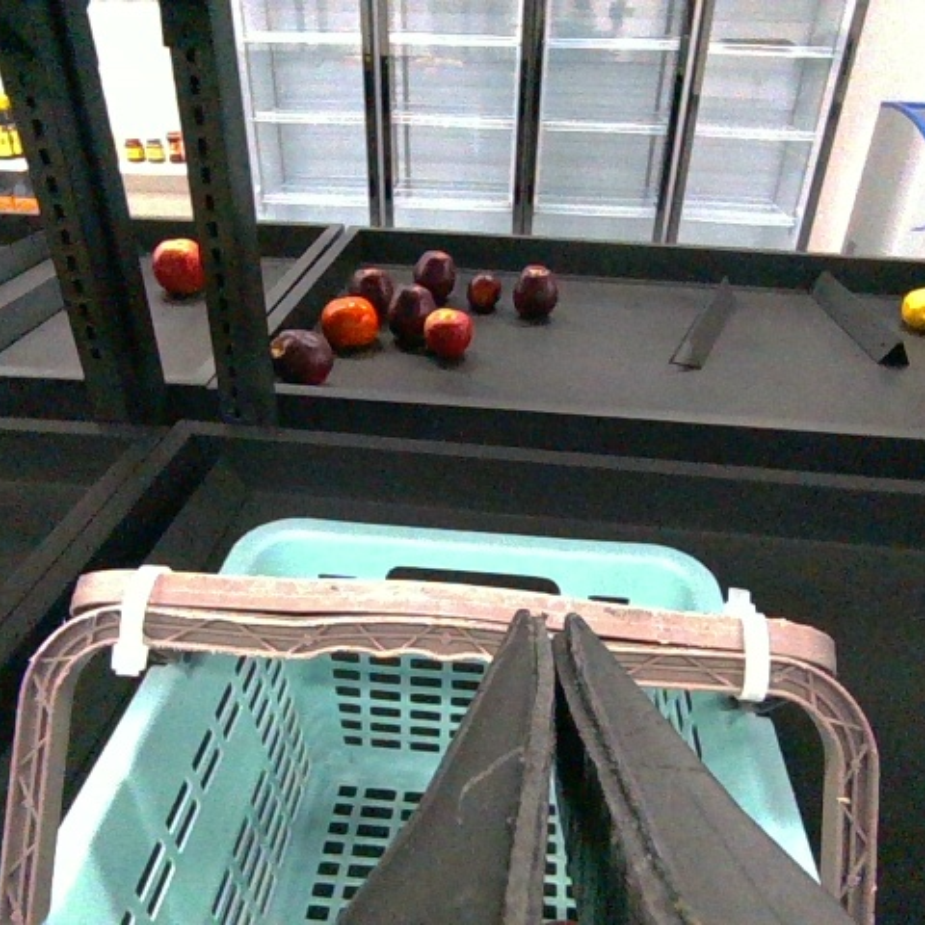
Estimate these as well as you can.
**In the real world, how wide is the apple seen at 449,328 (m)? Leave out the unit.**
0.072

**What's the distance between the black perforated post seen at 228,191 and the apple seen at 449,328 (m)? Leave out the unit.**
0.498

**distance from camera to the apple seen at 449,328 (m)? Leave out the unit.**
1.149

